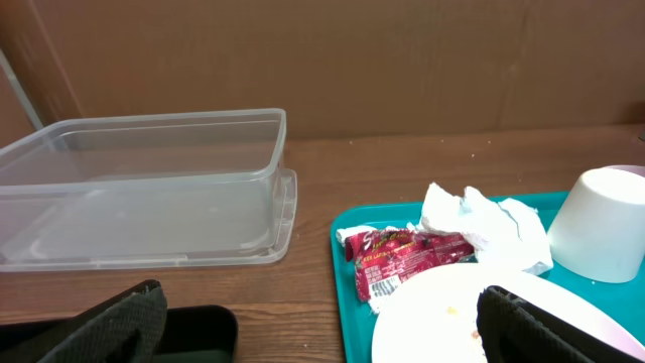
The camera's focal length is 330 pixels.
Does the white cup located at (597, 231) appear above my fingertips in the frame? yes
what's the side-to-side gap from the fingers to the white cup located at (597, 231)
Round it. right by 24 cm
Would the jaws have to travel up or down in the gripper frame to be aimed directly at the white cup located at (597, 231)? down
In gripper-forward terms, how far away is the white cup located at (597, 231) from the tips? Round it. 16 cm
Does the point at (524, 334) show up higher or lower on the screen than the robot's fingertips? lower
